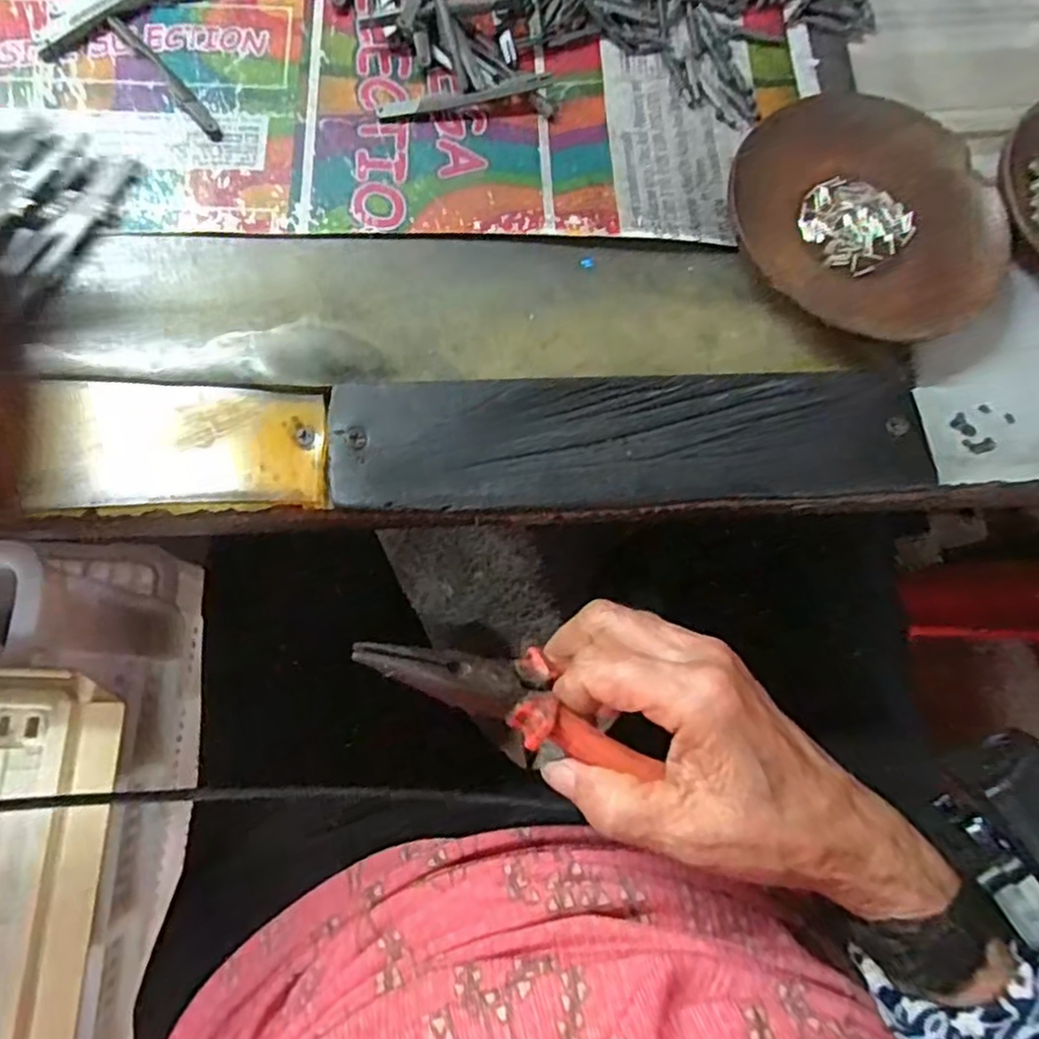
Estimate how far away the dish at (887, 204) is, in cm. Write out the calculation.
Endpoints: (731, 214), (1007, 214)
Actual size ≈ 11.6 cm
Size in the image = 1007 − 731 = 276 px
Focal length ≈ 690 px
Depth = focal length × actual size ÷ size in the image = 690 × 11.6 ÷ 276 = 29.0 cm
